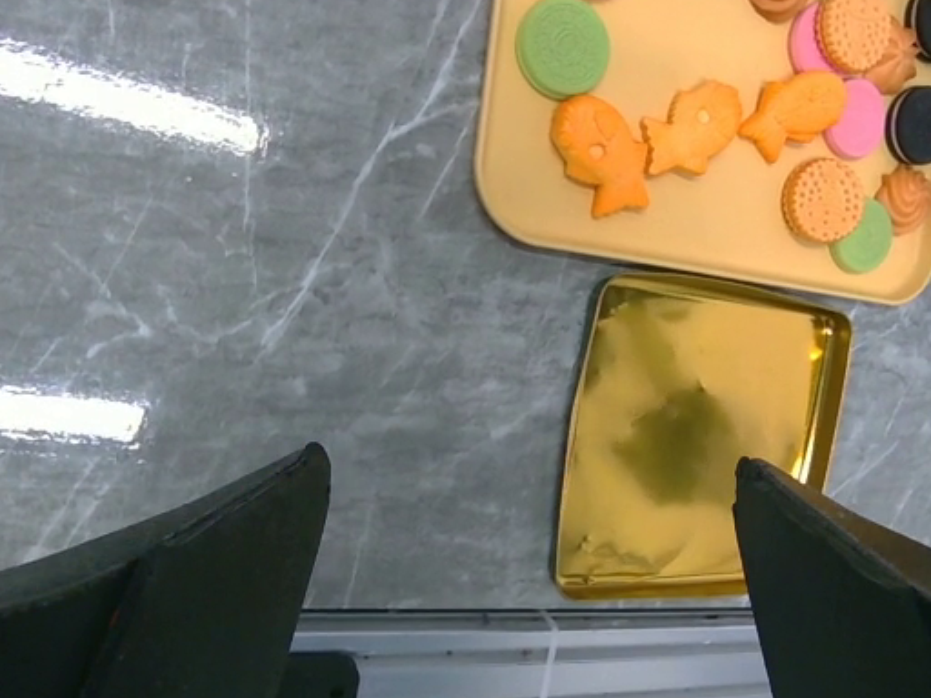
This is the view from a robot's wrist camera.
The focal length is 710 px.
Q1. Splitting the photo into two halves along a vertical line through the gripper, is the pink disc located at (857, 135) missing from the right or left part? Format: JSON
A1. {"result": "left"}

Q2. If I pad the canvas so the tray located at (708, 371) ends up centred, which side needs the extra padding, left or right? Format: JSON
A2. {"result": "right"}

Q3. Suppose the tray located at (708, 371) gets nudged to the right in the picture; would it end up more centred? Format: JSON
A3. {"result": "no"}

